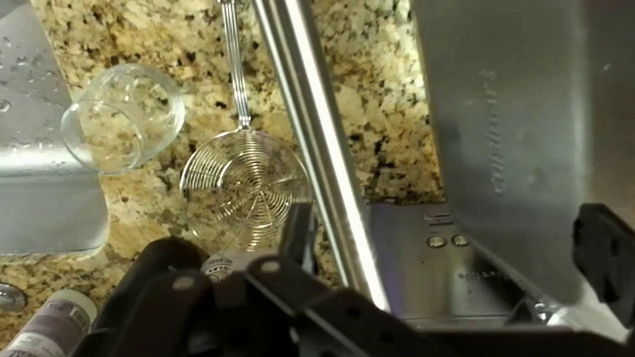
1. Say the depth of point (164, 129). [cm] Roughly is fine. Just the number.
48
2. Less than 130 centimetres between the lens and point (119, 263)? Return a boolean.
true
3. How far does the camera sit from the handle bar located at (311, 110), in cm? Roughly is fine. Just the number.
16
